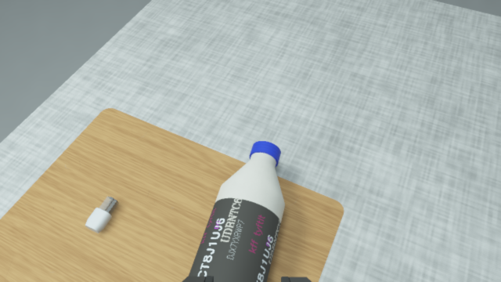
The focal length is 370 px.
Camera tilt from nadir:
36°
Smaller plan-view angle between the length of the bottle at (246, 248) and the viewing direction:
16°
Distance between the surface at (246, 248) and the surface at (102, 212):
15.8 cm
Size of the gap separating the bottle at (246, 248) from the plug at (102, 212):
10.3 cm
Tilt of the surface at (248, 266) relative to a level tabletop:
32°
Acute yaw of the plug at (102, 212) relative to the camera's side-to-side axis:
66°
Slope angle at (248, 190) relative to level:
1°
